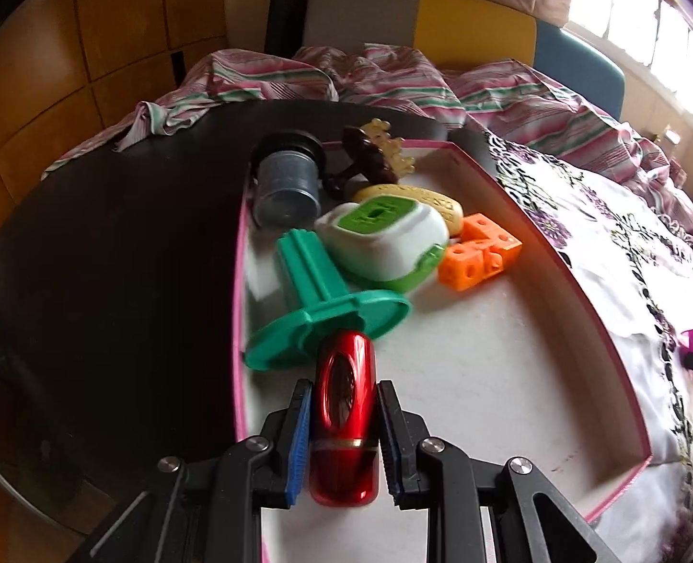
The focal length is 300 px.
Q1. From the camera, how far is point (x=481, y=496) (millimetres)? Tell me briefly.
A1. Roughly 57 mm from the viewpoint.

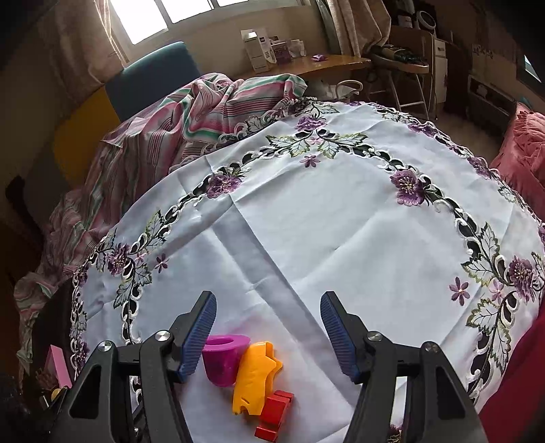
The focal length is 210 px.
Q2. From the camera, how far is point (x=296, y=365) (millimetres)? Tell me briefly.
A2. Roughly 158 mm from the viewpoint.

